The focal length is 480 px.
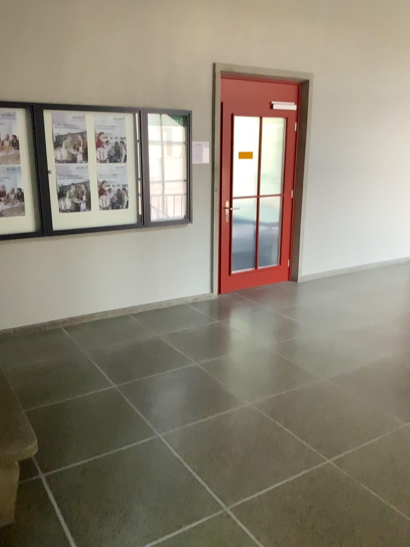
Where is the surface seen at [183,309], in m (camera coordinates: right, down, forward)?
(-0.22, 0.37, 4.94)

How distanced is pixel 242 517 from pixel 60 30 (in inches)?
151

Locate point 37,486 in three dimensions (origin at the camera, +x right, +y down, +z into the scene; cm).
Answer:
(-82, 105, 235)

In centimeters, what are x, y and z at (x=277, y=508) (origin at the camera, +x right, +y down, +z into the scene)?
(34, 109, 223)

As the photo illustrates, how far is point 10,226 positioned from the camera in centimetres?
406

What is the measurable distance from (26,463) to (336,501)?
1.55 metres

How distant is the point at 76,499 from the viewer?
226 cm

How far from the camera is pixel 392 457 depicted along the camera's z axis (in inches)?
103

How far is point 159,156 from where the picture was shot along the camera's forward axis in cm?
468

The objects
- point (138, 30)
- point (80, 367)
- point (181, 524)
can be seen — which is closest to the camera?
point (181, 524)

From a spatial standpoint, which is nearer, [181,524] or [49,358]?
[181,524]

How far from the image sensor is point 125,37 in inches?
167

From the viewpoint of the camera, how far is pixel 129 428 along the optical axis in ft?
9.30

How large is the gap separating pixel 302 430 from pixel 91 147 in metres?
3.01

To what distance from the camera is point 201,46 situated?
464 cm

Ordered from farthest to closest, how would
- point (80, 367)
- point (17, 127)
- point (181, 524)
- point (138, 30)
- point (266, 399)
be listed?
1. point (138, 30)
2. point (17, 127)
3. point (80, 367)
4. point (266, 399)
5. point (181, 524)

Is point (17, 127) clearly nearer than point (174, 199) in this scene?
Yes

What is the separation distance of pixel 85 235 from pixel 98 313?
0.79 metres

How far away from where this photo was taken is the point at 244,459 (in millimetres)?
2570

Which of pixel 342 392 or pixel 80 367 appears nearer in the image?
pixel 342 392

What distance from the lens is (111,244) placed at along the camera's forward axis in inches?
183

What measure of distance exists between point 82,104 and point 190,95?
113 cm

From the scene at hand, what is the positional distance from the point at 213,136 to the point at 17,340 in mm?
2775
